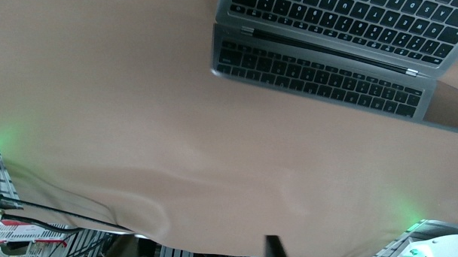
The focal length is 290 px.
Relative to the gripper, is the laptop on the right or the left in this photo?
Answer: right
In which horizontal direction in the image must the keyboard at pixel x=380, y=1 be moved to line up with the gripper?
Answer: left
